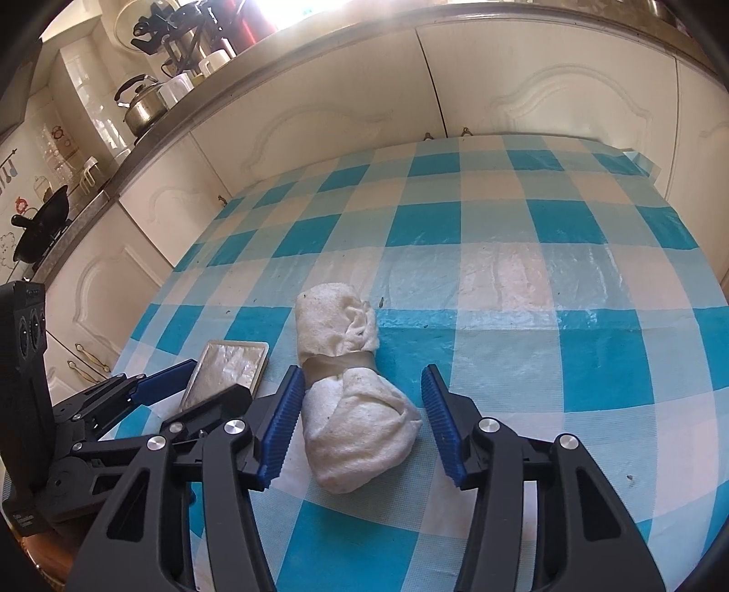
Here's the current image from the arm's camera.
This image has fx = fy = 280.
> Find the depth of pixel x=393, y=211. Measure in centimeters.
23.1 centimeters
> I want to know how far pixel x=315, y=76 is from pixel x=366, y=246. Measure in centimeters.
27.0 centimeters
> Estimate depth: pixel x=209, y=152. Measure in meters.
0.392 meters
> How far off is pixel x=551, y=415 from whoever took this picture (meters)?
0.096 meters
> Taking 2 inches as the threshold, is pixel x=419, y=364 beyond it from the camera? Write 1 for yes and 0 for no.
1
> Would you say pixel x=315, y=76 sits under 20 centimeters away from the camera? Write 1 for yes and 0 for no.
0
